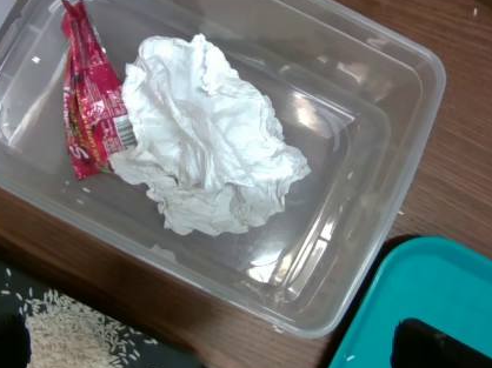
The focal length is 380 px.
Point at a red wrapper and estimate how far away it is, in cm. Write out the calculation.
Location: (99, 127)
Opposite edges: (63, 91), (118, 78)
Size in pixels = sqrt((118 - 63)^2 + (91 - 78)^2) = 57 px
Real size: about 4.4 cm
Distance from the camera = focal length * real size / size in pixels = 380 * 4.4 / 57 = 29.3 cm
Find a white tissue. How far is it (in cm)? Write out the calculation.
Location: (212, 158)
Opposite edges: (127, 64), (268, 218)
Size in pixels = sqrt((268 - 127)^2 + (218 - 64)^2) = 209 px
Real size: about 16.3 cm
Distance from the camera = focal length * real size / size in pixels = 380 * 16.3 / 209 = 29.6 cm
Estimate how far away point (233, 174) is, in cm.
29.0
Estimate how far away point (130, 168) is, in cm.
29.8
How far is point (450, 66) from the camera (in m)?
0.340
